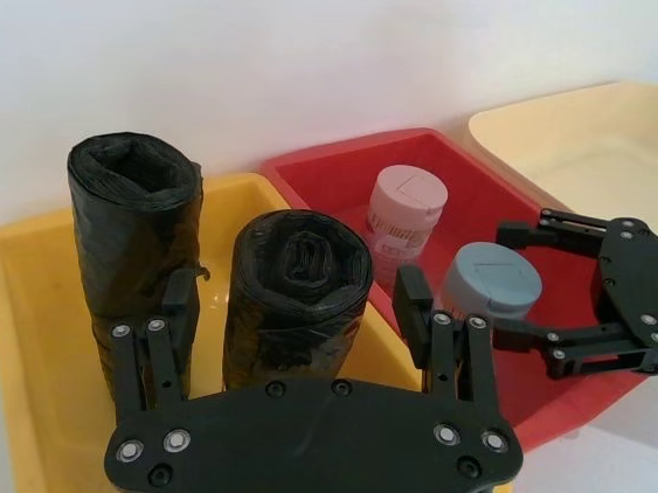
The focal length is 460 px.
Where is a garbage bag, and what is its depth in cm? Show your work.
Location: (300, 282)
Opposite edges: (230, 295), (363, 309)
Apparent span = √((363 − 230)² + (309 − 295)²) = 134 px
Real span ≈ 4.0 cm
Depth = focal length × real span ÷ apparent span = 460 × 4.0 ÷ 134 = 13.7 cm
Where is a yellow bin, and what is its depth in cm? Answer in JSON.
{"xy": [54, 390], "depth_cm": 27.8}
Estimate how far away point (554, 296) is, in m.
0.355
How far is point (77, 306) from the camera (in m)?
0.317
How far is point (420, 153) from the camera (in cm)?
43.8
